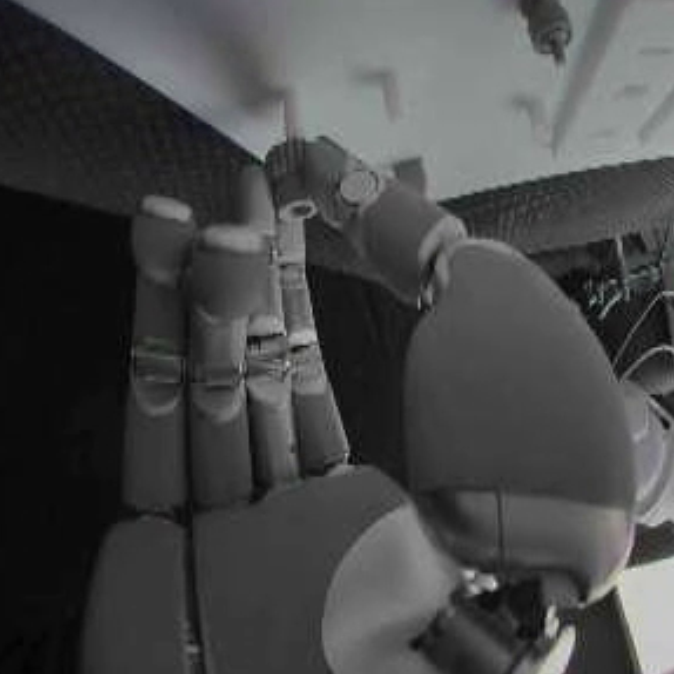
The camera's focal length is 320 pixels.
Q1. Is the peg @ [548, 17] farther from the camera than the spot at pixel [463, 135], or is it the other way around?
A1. The spot at pixel [463, 135].

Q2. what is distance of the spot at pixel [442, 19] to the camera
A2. 0.078 m.

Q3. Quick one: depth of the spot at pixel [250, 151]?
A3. 0.143 m.

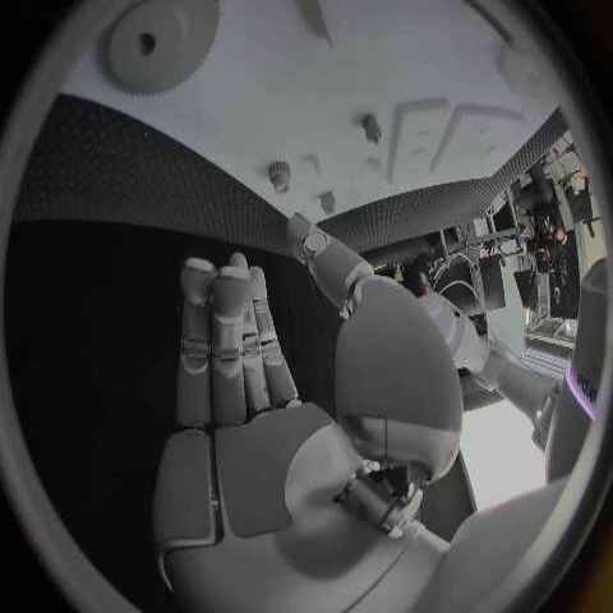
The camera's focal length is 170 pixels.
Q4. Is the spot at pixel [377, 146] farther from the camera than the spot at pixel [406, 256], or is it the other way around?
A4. The spot at pixel [406, 256].

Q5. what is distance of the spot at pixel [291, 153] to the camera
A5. 0.139 m.

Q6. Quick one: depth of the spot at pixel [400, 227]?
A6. 0.441 m.

